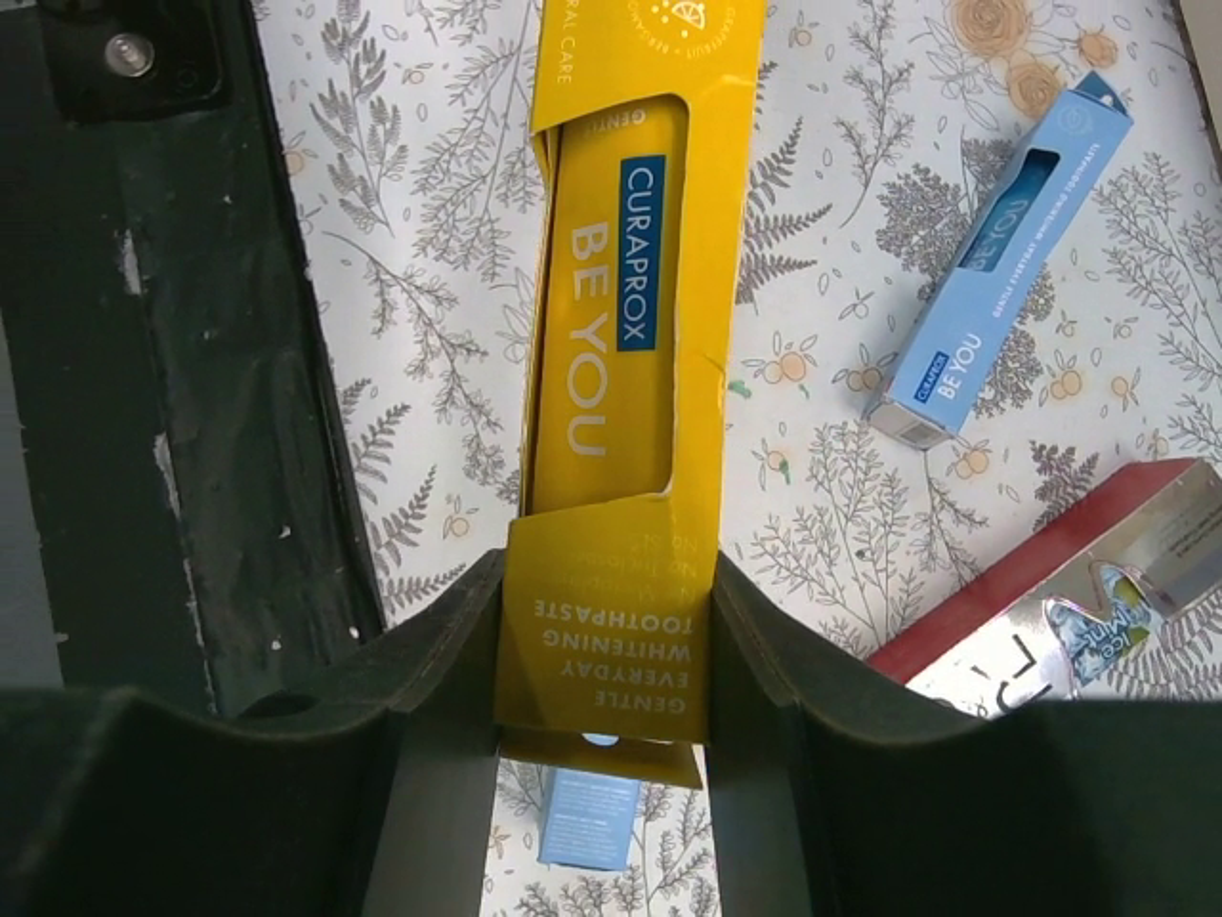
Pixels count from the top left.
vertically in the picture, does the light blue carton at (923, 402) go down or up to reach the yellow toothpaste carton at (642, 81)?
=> up
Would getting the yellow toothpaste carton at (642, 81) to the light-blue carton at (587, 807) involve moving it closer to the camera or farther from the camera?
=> farther
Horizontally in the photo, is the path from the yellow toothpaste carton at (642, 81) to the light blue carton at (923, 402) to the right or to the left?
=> right
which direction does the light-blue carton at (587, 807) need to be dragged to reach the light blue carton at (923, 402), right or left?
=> right
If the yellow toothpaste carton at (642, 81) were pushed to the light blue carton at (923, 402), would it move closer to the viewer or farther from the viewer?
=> farther
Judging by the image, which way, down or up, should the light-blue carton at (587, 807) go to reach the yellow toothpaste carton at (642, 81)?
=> up
